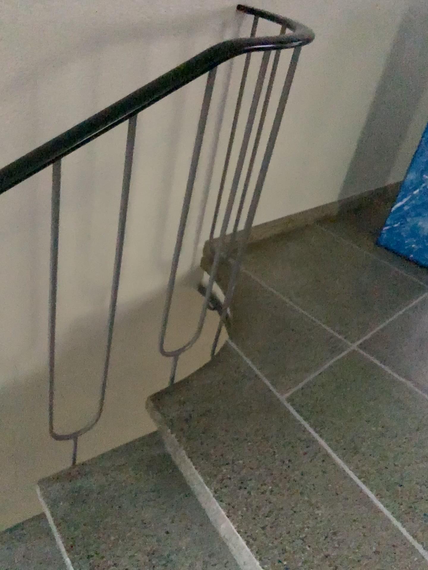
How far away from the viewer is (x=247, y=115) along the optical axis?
3.54 feet

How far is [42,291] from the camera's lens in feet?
4.93

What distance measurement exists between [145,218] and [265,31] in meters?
0.72

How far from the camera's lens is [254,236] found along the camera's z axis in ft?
7.16

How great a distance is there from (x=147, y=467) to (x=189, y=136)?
1.04 meters

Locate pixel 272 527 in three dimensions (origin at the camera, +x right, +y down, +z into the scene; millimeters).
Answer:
(133, 566, 1086)

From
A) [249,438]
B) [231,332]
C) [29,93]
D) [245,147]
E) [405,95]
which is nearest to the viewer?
[29,93]

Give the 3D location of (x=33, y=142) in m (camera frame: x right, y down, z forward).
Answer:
(-0.45, -0.35, 1.21)

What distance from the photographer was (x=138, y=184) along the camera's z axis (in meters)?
1.60

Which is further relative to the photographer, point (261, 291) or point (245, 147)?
point (261, 291)

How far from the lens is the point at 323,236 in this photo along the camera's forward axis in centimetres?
239

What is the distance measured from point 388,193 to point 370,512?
2221mm

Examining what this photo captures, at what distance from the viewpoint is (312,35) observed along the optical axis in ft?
4.17

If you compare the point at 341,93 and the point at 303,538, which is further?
the point at 341,93

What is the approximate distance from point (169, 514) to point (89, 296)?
780 mm

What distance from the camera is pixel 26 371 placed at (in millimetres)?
1641

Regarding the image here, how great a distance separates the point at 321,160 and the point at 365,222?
55 centimetres

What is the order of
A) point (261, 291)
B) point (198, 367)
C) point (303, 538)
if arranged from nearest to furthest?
1. point (303, 538)
2. point (198, 367)
3. point (261, 291)

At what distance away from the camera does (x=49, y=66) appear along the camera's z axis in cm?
115

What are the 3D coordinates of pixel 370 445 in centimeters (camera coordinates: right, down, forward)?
(44, 46, 133)

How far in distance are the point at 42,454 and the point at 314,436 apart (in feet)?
3.83

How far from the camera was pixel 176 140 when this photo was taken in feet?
5.13

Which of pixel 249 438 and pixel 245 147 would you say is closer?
pixel 249 438
